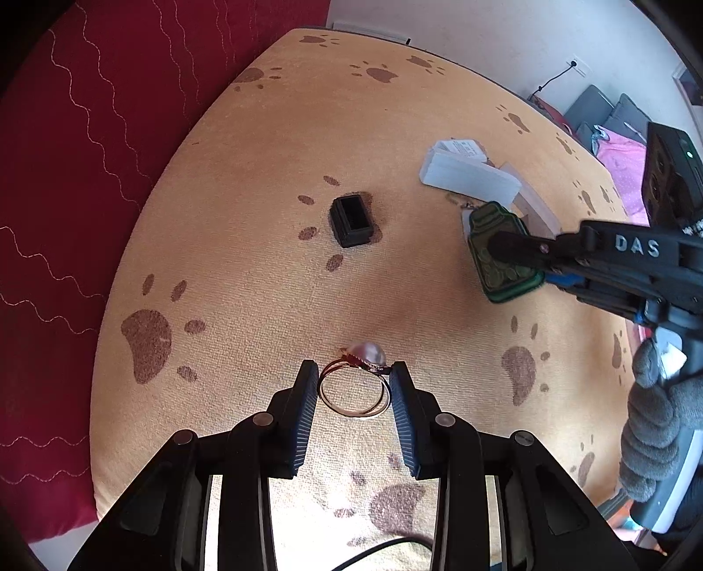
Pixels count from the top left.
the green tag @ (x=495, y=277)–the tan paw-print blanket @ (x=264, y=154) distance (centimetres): 18.7
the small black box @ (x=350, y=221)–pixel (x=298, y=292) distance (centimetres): 5.2
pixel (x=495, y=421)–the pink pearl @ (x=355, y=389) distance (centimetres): 10.7
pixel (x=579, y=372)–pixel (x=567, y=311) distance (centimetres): 6.3
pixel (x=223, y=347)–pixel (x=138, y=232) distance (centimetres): 11.0
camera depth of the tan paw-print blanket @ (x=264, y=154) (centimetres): 18.1
